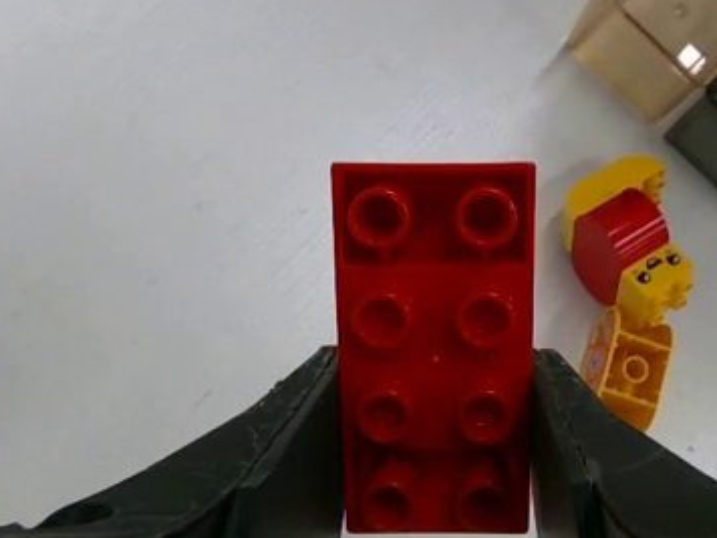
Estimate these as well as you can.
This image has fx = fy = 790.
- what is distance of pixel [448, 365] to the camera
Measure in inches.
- Roughly 4.9 inches from the viewpoint.
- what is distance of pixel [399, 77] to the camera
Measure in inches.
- Roughly 17.6 inches from the viewpoint.
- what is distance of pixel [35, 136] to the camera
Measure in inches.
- Roughly 16.8 inches from the viewpoint.
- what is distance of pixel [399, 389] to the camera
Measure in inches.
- Roughly 5.0 inches from the viewpoint.
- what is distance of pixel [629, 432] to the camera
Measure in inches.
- Roughly 3.8 inches from the viewpoint.
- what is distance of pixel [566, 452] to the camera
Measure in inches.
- Roughly 3.6 inches from the viewpoint.
